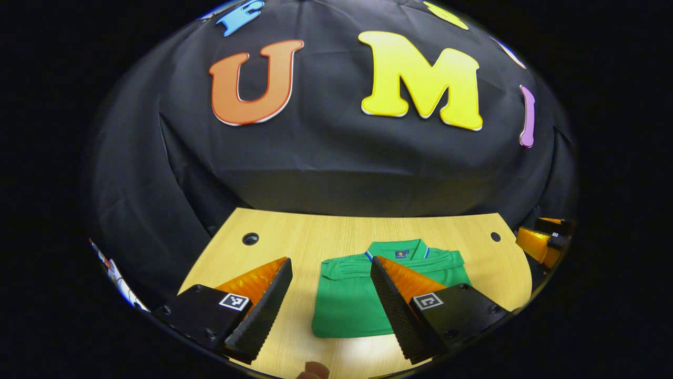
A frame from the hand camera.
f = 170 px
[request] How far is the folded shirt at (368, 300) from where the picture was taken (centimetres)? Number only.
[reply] 28.0
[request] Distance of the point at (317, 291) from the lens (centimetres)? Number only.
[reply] 31.1
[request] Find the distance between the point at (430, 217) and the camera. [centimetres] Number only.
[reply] 50.1
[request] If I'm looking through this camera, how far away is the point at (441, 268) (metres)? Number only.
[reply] 0.322
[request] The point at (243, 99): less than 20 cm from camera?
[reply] no
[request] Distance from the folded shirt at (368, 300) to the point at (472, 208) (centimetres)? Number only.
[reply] 51.0
